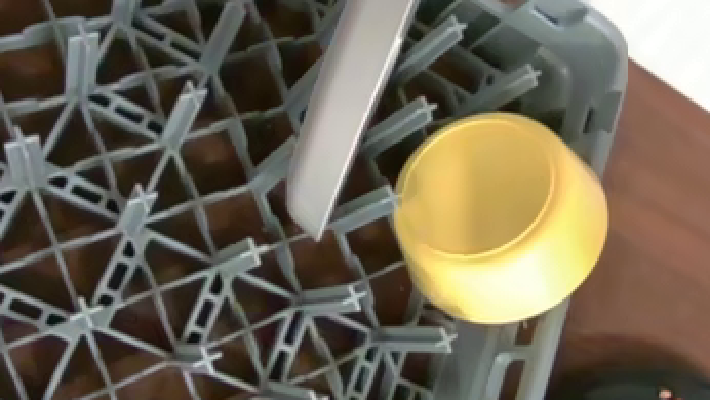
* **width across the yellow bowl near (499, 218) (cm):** 11
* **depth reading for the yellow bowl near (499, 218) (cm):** 34
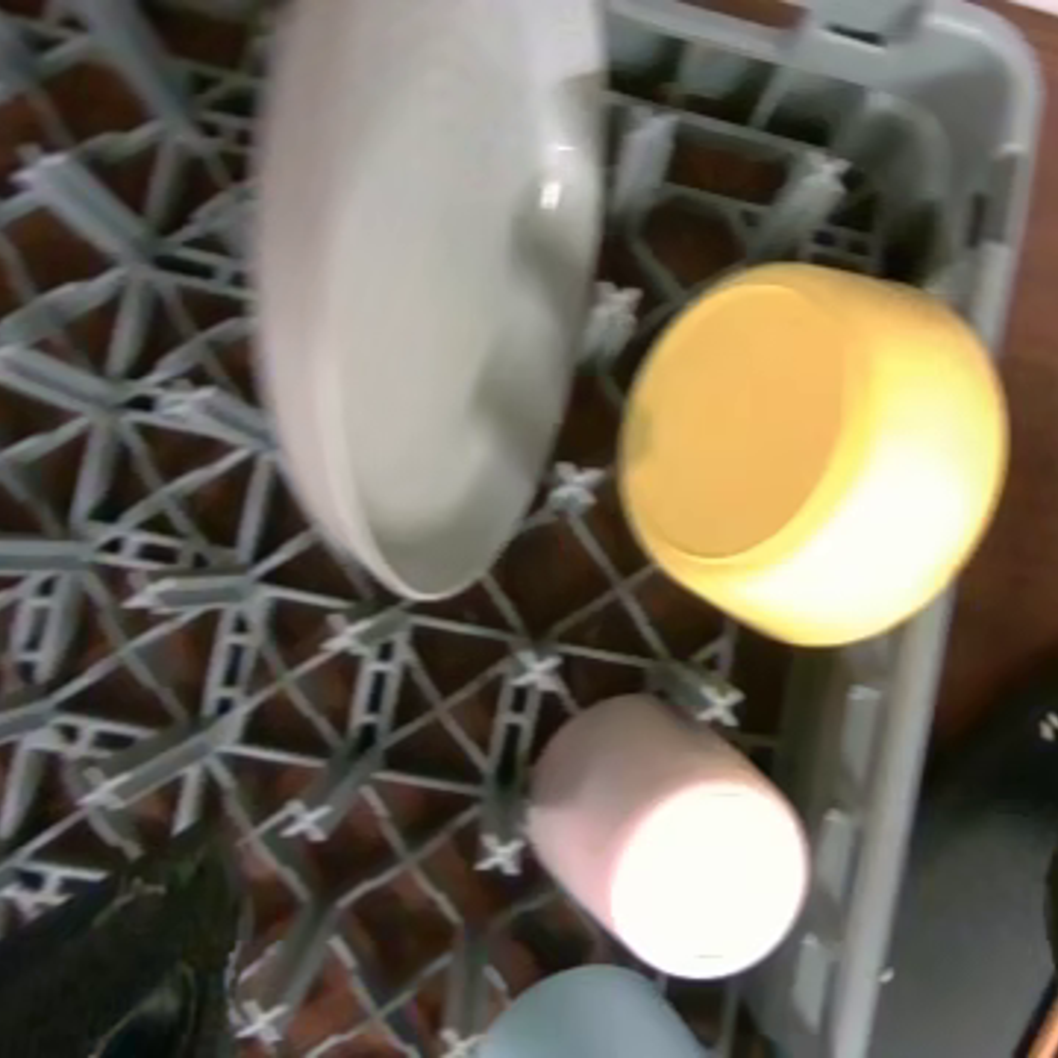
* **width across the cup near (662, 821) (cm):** 6
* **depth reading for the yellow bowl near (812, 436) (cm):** 25
